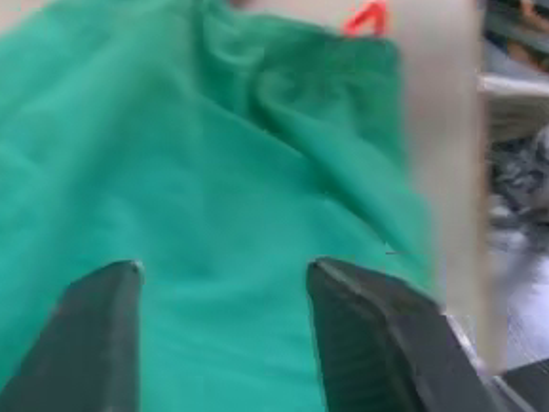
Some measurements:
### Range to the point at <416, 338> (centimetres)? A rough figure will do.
7 cm

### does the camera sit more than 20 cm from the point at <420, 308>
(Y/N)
N

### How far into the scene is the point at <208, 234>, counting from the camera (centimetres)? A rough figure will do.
24 cm

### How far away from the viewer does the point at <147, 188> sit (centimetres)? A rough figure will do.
24 cm

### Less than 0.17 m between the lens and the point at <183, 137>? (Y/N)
N

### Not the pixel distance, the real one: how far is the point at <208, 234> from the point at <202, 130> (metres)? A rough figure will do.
0.05 m

